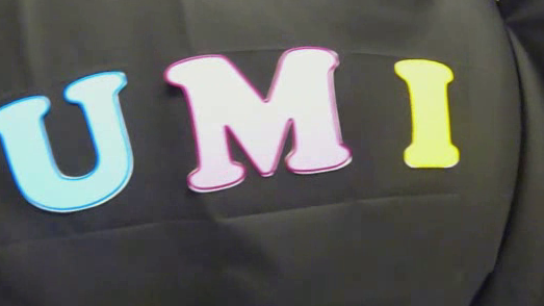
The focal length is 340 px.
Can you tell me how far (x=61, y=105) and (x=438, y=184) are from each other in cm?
85.7

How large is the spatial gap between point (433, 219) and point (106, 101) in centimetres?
79.8

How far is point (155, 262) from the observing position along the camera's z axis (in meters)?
0.675

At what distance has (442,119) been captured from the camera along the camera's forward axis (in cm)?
74.6

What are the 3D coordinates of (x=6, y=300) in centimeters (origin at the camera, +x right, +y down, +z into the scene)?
(-68.6, 40.4, 60.6)

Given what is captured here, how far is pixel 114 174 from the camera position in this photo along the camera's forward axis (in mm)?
635

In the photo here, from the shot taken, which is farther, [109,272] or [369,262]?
[369,262]

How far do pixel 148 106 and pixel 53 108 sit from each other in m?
0.199

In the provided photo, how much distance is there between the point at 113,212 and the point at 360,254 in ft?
1.883

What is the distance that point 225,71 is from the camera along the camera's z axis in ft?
2.134

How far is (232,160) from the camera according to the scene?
26.70 inches

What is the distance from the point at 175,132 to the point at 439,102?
60.3 cm

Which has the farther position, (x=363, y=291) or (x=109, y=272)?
(x=363, y=291)

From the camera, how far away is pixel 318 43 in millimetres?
677

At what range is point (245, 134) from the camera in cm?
67.7

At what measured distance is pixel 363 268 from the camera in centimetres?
77.2

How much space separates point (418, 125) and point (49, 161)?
2.652 feet

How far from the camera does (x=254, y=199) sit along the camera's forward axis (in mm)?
698

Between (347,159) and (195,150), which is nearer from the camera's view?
(195,150)

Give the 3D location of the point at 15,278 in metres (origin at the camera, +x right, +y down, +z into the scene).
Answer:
(-0.628, 0.322, 0.607)

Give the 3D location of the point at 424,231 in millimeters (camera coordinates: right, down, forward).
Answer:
(396, 192, 785)
